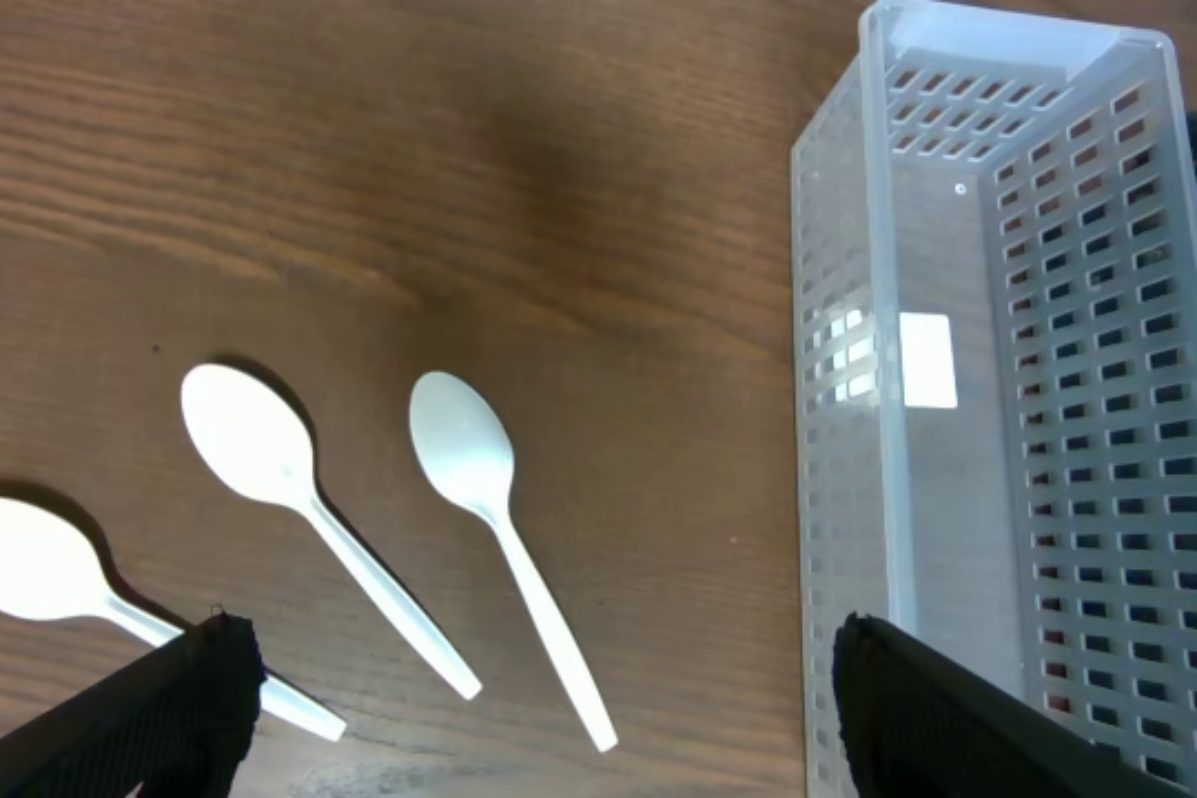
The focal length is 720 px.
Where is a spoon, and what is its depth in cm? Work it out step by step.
Position in the image: (457, 433)
Opposite edges: (426, 374), (611, 745)
Apparent span = sqrt((611 - 426)^2 + (745 - 374)^2) = 415 px
Real span ≈ 17.1 cm
Distance = focal length * real span / apparent span = 720 * 17.1 / 415 = 29.7 cm
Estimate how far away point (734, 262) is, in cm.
33.9
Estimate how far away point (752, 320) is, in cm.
33.4
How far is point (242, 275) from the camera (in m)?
0.308
